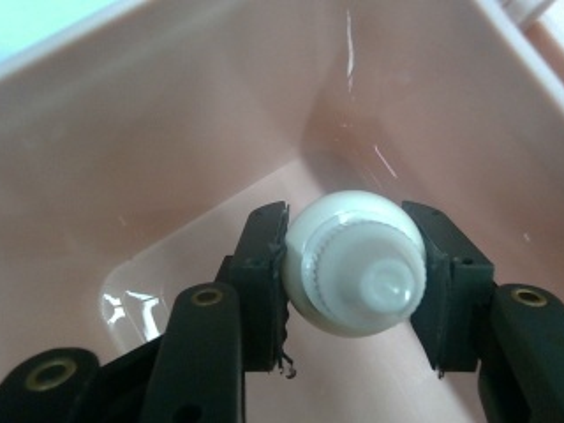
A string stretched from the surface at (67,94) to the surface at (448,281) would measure 9cm.
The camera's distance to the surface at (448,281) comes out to 7cm.
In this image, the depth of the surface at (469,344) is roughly 7cm.
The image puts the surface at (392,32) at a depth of 10cm.
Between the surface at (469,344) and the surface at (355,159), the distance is 13cm.
